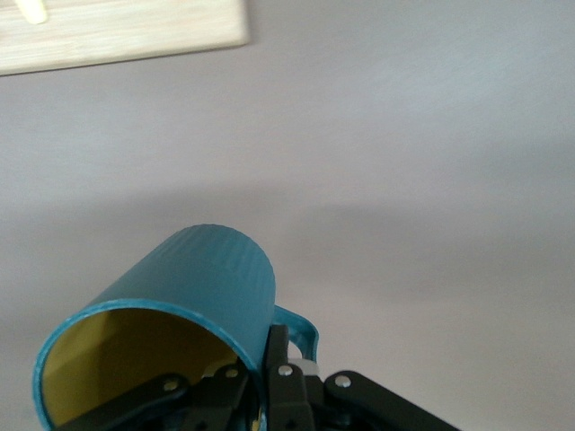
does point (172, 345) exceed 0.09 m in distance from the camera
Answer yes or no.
yes
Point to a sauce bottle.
I can't tell, because I don't see any sauce bottle.
